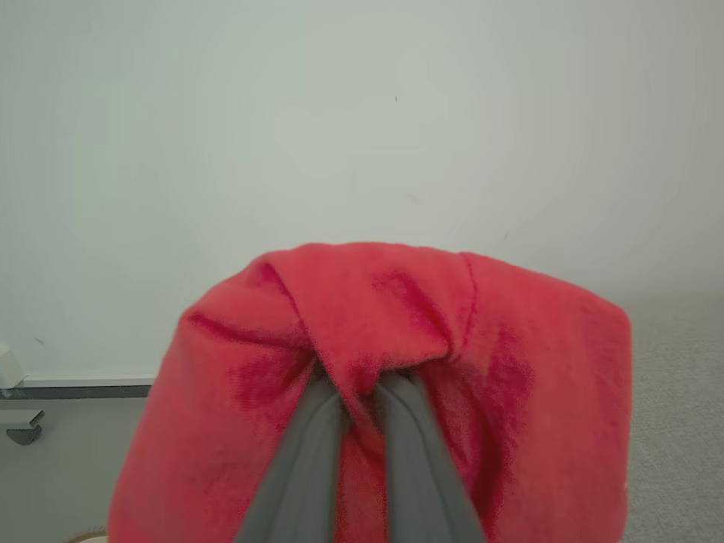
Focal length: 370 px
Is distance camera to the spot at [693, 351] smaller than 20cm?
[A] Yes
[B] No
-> B
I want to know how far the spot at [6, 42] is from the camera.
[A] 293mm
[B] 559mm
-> B
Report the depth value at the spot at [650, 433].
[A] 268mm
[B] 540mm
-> A
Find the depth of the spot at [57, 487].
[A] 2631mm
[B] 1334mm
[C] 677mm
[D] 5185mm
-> C
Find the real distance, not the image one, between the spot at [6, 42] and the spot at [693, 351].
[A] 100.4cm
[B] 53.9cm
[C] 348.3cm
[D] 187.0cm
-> A
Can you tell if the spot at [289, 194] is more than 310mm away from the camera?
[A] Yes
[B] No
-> A
